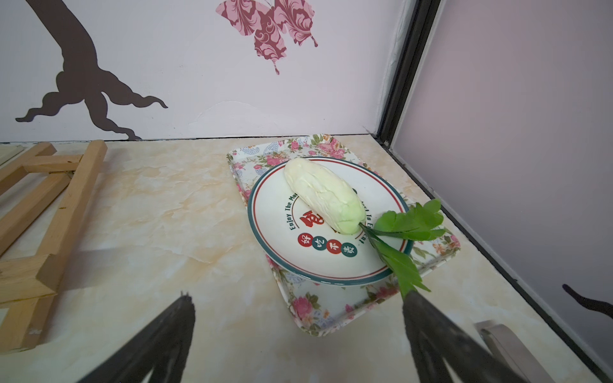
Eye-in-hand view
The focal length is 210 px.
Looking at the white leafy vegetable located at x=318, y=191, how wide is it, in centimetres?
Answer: around 5.2 cm
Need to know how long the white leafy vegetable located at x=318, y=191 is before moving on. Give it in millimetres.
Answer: around 126 mm
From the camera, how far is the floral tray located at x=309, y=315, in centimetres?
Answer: around 19.7 cm
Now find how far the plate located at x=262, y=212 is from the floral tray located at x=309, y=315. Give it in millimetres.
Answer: around 120 mm
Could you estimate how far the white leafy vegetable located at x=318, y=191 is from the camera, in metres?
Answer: around 0.266 m
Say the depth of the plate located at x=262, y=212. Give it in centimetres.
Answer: around 26.9 cm
